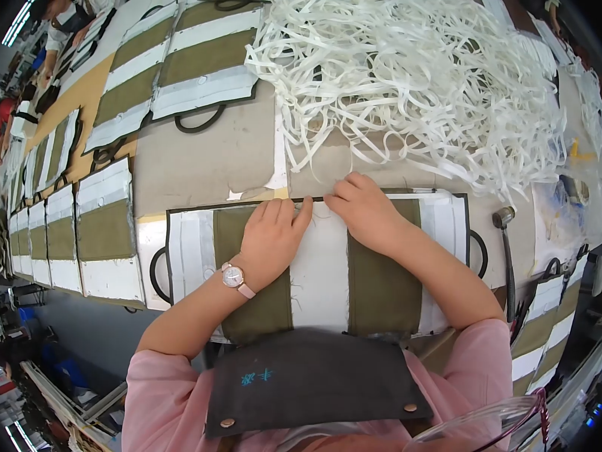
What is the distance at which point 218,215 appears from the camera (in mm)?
362

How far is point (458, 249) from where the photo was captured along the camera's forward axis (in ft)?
1.060

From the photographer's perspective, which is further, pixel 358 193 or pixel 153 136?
pixel 153 136

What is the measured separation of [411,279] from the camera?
0.332m

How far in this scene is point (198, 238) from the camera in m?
0.361

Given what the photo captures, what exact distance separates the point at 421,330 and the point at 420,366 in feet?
0.320

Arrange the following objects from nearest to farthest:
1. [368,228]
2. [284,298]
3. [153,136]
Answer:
[368,228] < [284,298] < [153,136]

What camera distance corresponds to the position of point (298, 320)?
34.7 cm

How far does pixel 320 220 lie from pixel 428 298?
8.86 inches

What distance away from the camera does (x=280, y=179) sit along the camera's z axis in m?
0.365

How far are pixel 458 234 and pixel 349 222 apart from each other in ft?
0.669

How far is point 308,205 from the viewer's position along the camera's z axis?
1.112 feet

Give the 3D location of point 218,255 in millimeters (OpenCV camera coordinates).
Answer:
(-135, 48, 363)

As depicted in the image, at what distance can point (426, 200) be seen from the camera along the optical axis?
13.25 inches

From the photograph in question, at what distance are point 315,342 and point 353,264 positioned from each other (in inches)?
5.12

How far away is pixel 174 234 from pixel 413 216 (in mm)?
402

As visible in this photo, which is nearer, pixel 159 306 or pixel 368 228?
pixel 368 228

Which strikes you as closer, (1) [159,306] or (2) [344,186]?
(2) [344,186]

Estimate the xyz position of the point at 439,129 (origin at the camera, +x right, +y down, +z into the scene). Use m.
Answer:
(0.235, -0.163, 0.315)

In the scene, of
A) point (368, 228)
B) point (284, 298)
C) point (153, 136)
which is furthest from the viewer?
point (153, 136)

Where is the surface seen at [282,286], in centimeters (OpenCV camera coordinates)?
(-2.8, 9.3, 34.9)

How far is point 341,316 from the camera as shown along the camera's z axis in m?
0.341

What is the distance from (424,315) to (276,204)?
0.979 feet
